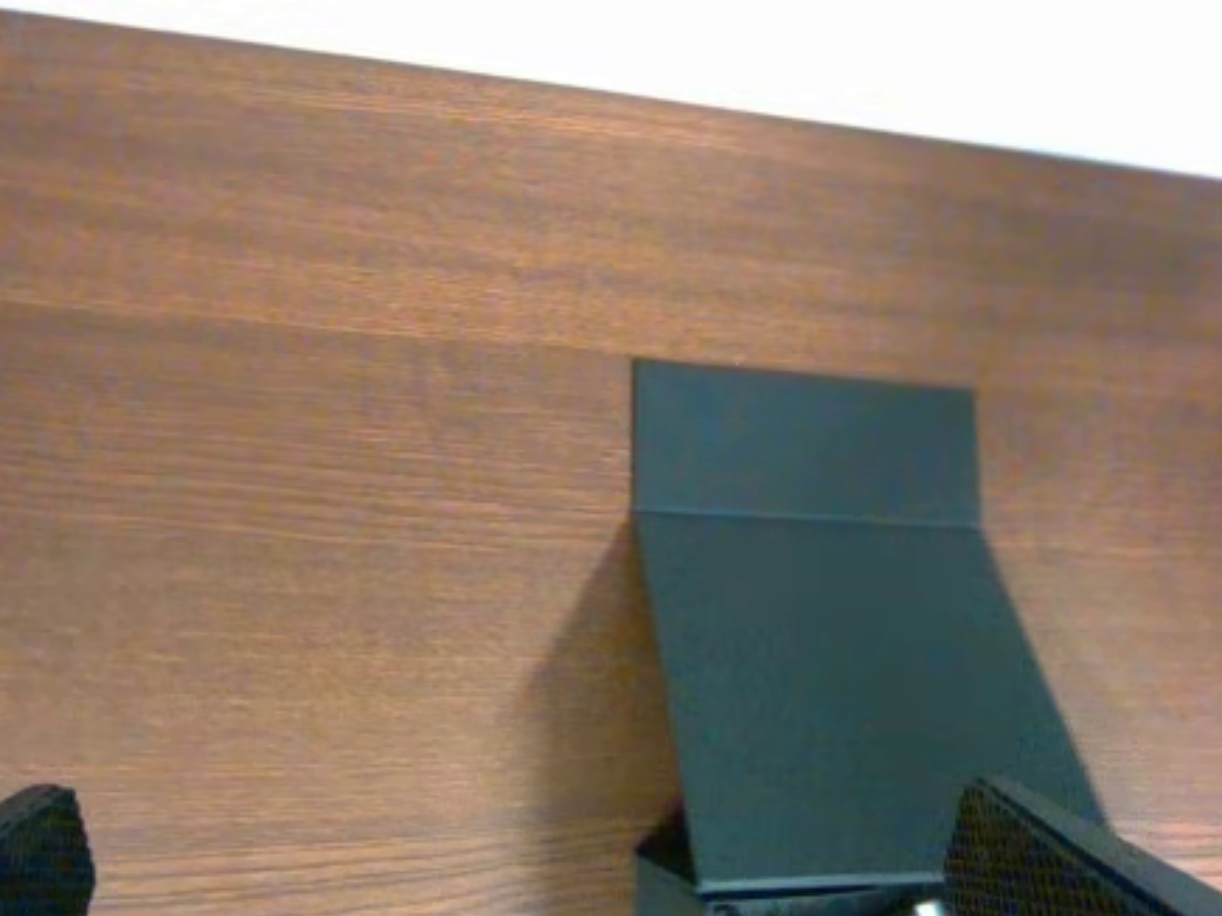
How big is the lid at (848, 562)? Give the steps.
Real span ~ 25.4 cm
Endpoints: (817, 378), (903, 880)
Apparent span = sqrt((903 - 817)**2 + (880 - 378)**2) = 509 px
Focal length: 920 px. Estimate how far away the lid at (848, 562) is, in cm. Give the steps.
Depth = focal length * real span / apparent span = 920 * 25.4 / 509 = 45.9 cm
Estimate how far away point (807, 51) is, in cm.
47.5
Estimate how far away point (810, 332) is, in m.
0.502
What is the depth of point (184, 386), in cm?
43.0
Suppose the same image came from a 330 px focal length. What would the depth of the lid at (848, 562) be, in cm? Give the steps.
Depth = focal length * real span / apparent span = 330 * 25.4 / 509 = 16.5 cm
